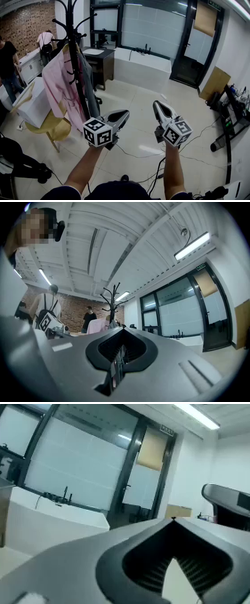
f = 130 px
Which of the two, point 59,456 or point 159,444, is further from the camera?
(A) point 59,456
(B) point 159,444
B
Tell me which of point 133,434 and point 98,527 is more distant from the lens.
(A) point 98,527
(B) point 133,434
B
Depth of point 205,462 from the viewer?
(A) 2.46 meters
(B) 4.38 meters
(C) 7.81 meters
(D) 1.38 meters
A
From this vantage point, how far off is point 104,476?
(A) 2.61 meters
(B) 5.50 meters
A
